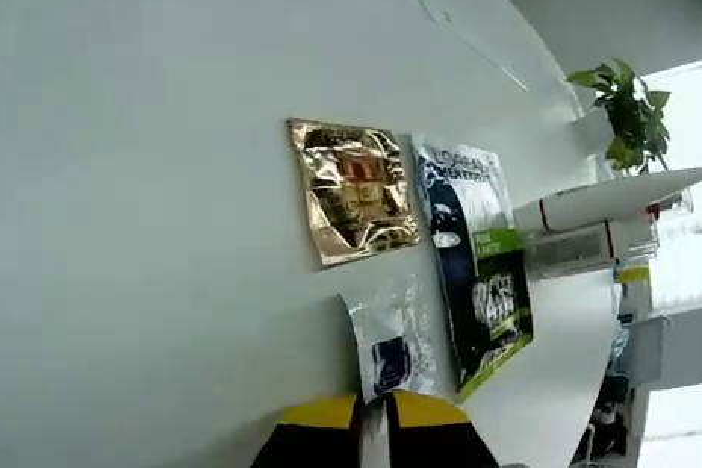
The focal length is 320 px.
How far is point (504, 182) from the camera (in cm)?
24.3
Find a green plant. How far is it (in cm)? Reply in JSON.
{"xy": [615, 82], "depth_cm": 68.6}
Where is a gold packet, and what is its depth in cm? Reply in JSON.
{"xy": [354, 180], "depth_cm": 14.1}
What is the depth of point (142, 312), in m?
0.08
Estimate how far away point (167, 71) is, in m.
0.09
